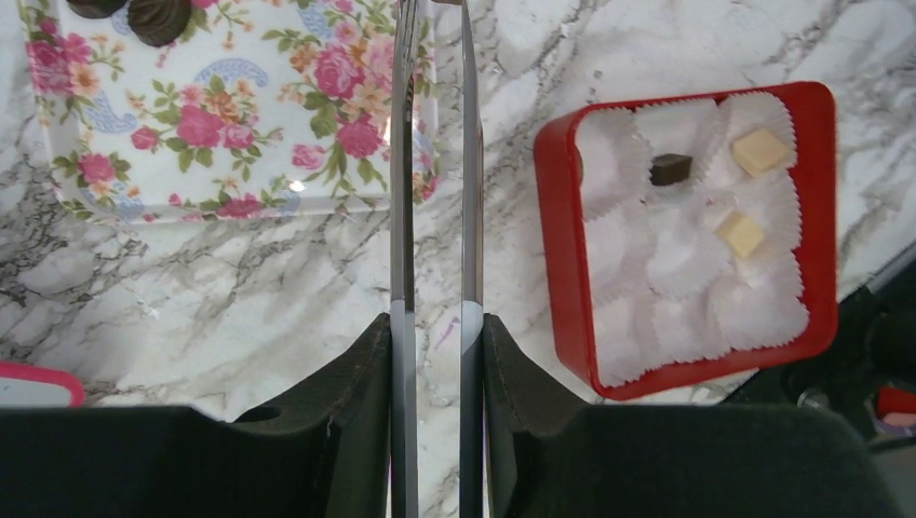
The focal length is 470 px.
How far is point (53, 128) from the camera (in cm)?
24.7
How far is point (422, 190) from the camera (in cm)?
29.8
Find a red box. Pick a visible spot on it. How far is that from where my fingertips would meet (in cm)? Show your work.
Where the fingertips would meet: at (439, 324), depth: about 14.9 cm
Red box: at (806, 97), depth: about 30.6 cm
Forward = object depth - fingertip depth = 30.6 - 14.9 = 15.7 cm
Right of the fingertips: about 23.5 cm
Down from the fingertips: about -12.9 cm
Distance = sqrt(forward^2 + right^2 + down^2) = sqrt(15.7^2 + 23.5^2 + (-12.9)^2) = 31.1 cm
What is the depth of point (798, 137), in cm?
32.2
